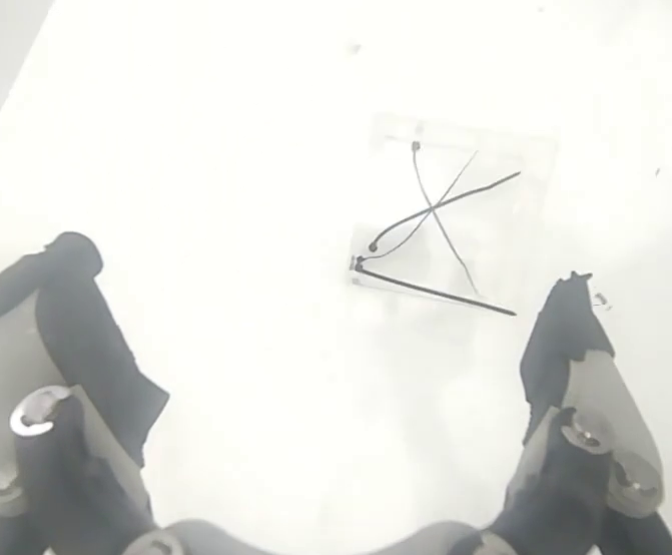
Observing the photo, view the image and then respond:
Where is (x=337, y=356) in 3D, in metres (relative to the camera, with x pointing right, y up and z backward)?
(0.000, -0.050, -0.291)

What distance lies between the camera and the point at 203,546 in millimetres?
63

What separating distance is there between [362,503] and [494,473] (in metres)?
0.087

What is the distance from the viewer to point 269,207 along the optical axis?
28.5 centimetres

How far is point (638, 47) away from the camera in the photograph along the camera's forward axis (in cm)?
24.8

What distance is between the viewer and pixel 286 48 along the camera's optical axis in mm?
271

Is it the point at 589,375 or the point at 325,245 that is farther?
the point at 325,245

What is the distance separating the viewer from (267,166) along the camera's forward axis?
282mm

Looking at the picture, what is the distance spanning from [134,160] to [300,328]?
0.156m

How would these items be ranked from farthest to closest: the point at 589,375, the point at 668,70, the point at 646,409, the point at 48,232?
the point at 48,232 > the point at 646,409 > the point at 668,70 > the point at 589,375

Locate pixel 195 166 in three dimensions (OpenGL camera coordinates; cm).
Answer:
(-9.2, 7.3, -28.7)

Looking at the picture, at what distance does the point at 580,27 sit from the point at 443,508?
30.0 centimetres

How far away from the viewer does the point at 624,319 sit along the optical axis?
0.266 meters

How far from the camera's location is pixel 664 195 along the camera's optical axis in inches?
10.05

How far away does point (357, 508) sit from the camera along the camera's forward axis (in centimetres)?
30.0

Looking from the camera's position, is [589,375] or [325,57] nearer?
[589,375]

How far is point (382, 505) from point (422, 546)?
260 mm

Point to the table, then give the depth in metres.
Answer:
(211, 40), 0.276 metres
